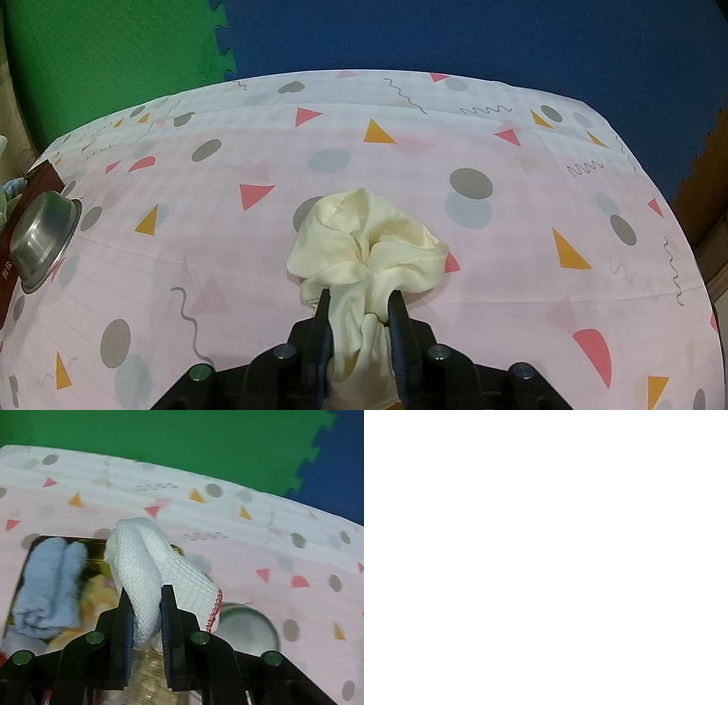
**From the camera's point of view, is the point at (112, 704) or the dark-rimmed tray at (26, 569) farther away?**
The dark-rimmed tray at (26, 569) is the more distant one.

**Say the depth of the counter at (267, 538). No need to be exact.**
The counter at (267, 538) sits about 37 cm away.

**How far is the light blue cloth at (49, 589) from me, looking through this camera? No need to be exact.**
I'd estimate 18 cm.

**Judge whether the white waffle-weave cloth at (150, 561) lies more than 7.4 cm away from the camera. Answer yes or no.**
yes

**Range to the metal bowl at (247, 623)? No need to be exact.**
Close to 24 cm.

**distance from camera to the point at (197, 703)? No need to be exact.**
It's roughly 23 cm from the lens.

